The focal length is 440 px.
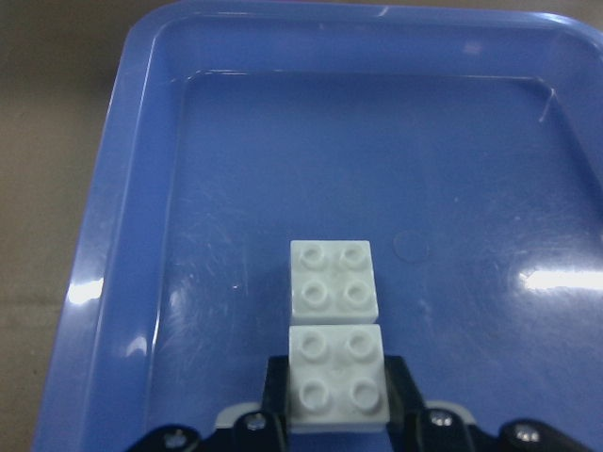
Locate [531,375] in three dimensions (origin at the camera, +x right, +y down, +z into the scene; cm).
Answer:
(9.0, 5.8, 17.2)

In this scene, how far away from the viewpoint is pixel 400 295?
0.607 feet

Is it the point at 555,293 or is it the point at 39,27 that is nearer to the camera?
the point at 555,293

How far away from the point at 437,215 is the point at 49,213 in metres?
0.177

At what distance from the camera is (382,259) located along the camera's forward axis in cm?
19.3

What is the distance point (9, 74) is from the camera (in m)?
0.233

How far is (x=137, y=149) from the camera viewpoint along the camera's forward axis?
0.597 feet

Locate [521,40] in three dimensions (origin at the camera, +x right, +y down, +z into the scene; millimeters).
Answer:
(124, -106, 247)

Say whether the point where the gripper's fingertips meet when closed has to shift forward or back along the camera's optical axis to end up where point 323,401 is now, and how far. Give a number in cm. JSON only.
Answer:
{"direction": "back", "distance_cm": 2.5}

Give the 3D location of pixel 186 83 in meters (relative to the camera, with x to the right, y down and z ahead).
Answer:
(-0.064, -0.079, 0.240)

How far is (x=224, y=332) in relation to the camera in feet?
0.561

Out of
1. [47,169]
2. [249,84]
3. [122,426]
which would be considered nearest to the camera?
[122,426]

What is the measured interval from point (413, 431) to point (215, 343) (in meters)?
0.083

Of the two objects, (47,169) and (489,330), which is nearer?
(489,330)

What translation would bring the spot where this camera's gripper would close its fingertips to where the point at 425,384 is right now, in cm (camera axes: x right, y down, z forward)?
(3.4, 0.2, 0.6)

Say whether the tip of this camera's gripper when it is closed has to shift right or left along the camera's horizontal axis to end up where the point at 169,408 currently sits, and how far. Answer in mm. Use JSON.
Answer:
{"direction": "left", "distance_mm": 60}

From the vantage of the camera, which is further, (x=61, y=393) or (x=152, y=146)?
(x=152, y=146)

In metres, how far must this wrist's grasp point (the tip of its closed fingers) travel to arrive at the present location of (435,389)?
0.039

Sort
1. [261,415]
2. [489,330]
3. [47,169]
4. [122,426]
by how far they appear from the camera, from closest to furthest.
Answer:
[261,415], [122,426], [489,330], [47,169]

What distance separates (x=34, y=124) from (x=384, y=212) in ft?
0.586

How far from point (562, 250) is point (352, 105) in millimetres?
127

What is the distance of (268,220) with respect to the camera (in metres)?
0.199

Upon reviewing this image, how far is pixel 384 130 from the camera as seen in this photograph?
9.18 inches

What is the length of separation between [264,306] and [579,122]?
205 millimetres

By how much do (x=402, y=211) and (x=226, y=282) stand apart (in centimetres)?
8.8

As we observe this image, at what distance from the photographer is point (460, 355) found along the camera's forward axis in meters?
0.173

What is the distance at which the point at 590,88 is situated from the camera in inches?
9.47
